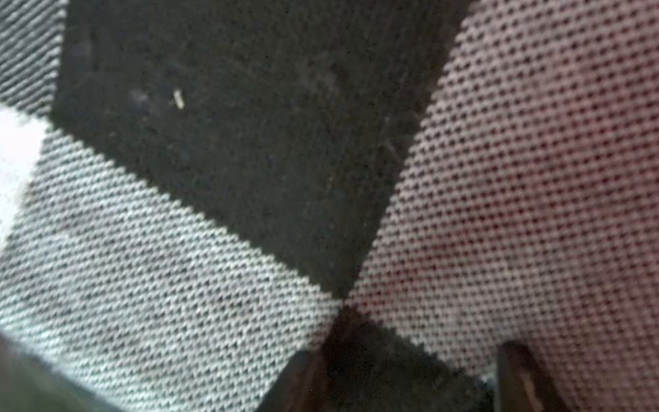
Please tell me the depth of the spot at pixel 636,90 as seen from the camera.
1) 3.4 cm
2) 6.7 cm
2
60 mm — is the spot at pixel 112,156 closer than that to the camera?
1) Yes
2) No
2
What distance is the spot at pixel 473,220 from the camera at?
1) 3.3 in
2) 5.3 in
1
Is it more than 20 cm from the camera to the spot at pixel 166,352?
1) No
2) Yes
1
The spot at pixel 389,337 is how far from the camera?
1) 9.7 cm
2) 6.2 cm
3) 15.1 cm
1
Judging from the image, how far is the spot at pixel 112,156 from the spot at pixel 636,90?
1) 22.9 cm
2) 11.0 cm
2
